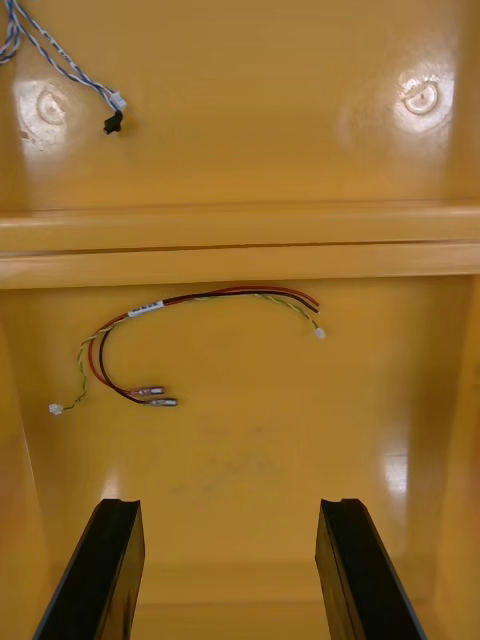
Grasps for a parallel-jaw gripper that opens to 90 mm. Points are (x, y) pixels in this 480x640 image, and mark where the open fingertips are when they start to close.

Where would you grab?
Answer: [[65, 123], [167, 110]]

